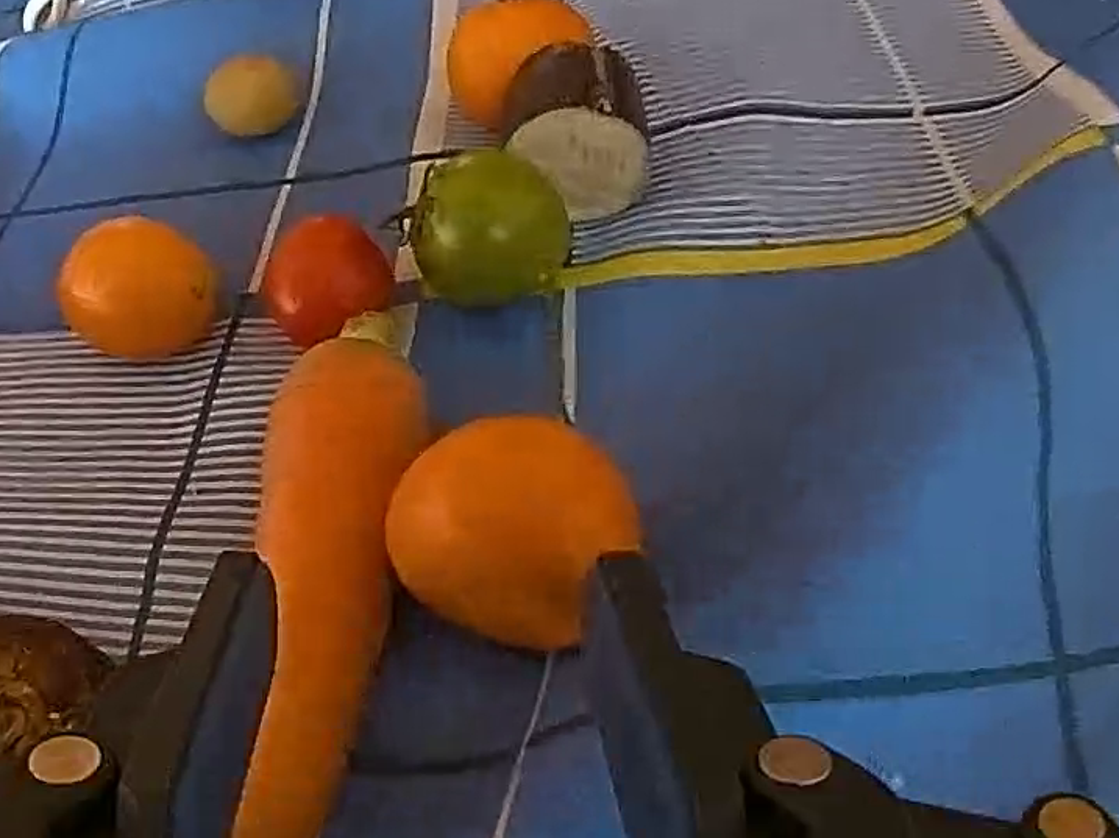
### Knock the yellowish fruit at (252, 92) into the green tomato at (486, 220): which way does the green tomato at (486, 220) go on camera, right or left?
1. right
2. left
1

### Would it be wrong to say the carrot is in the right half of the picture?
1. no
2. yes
2

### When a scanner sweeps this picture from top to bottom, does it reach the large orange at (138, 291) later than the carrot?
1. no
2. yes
1

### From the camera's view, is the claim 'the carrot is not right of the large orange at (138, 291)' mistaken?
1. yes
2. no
1

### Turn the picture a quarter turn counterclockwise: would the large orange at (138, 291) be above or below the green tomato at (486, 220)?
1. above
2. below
2

